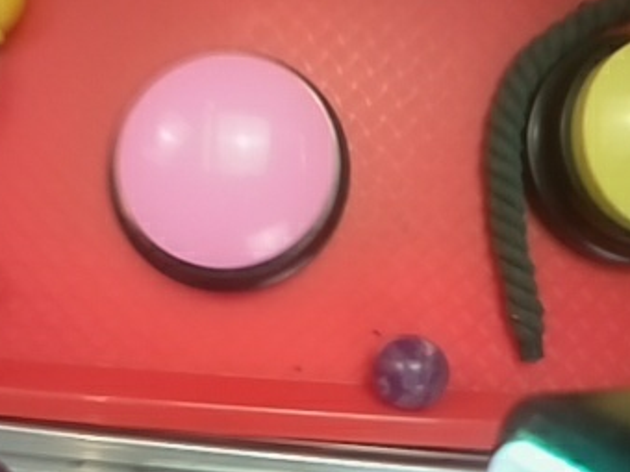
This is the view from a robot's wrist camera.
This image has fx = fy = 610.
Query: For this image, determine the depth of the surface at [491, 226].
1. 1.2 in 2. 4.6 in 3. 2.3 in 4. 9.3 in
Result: 4
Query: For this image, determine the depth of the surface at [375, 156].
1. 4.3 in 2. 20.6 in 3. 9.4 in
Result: 3
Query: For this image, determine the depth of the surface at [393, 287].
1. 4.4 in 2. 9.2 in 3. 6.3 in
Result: 2
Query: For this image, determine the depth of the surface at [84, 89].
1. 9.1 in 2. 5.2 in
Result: 1
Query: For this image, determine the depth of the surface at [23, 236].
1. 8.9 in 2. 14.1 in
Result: 1
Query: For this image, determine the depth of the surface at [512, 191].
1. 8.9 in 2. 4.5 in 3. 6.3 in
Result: 1
